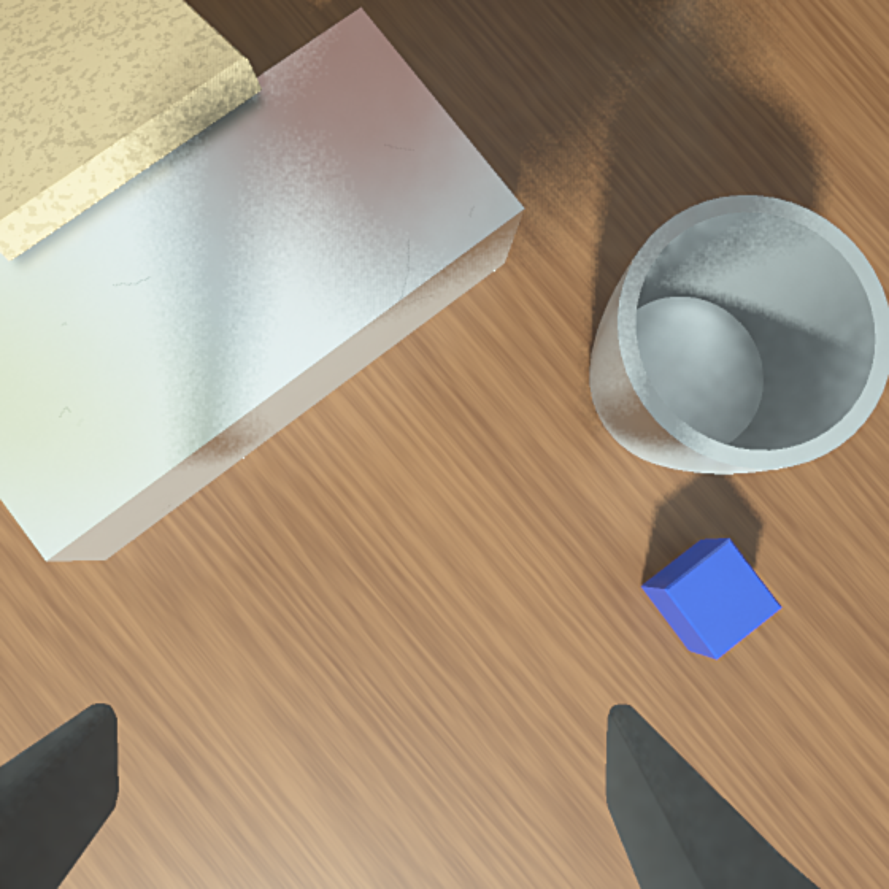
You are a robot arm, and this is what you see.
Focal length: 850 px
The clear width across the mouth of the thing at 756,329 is 4.7 cm.
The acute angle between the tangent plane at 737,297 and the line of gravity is 9°.
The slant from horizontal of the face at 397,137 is 0°.
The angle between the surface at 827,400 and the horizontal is 86°.
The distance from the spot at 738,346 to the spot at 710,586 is 6.0 cm.
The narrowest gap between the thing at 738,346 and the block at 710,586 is 1.5 cm.
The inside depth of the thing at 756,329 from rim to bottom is 4.1 cm.
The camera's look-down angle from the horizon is 82°.
